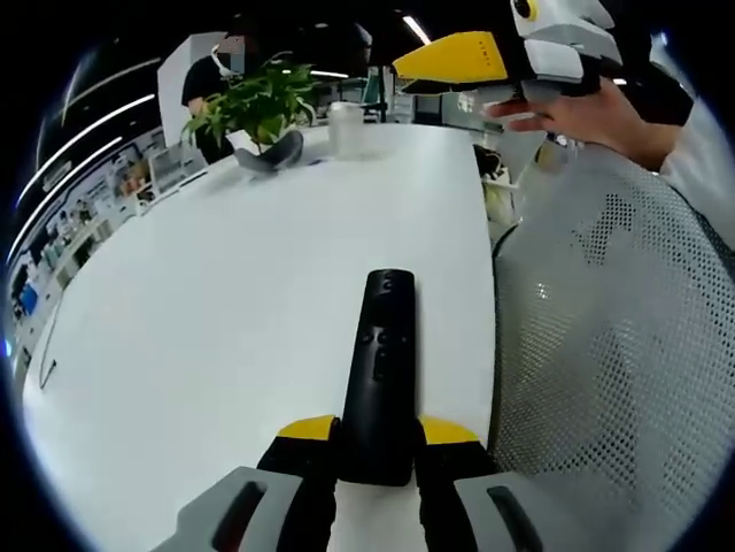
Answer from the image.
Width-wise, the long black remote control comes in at 3cm.
